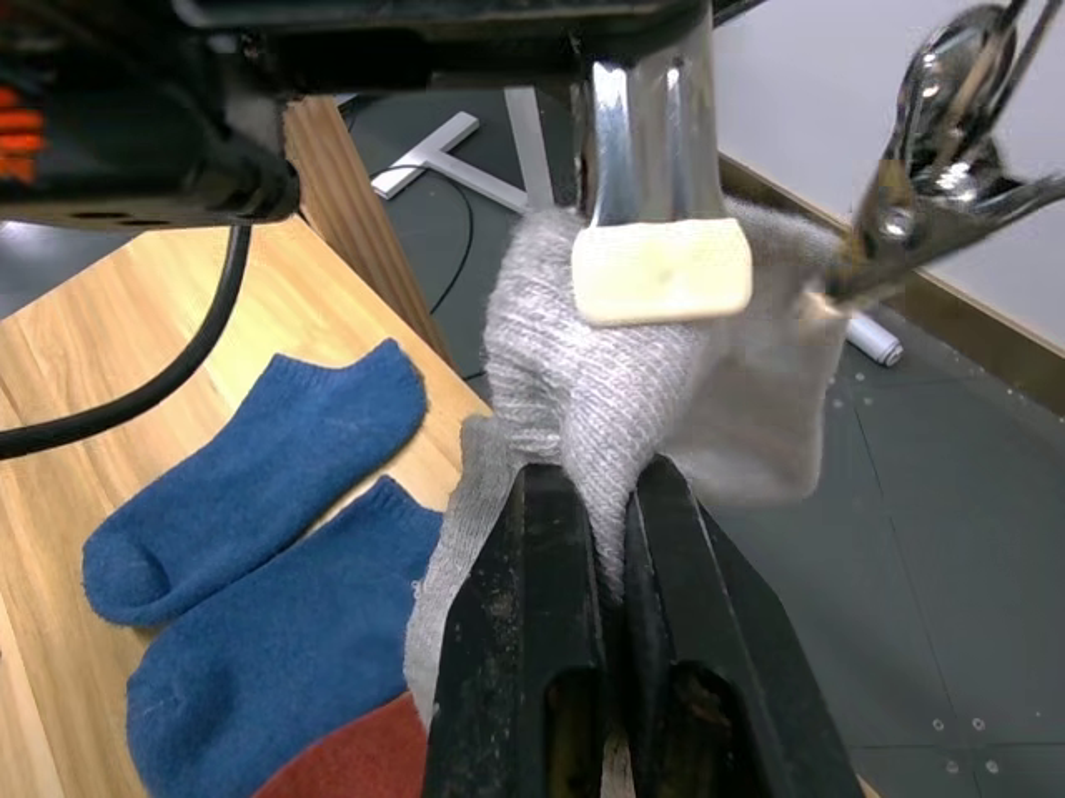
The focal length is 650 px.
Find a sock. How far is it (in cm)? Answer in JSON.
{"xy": [312, 428], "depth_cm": 33.1}
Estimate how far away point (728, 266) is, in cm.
8.3
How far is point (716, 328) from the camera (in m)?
0.09
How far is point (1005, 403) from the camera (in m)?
0.95
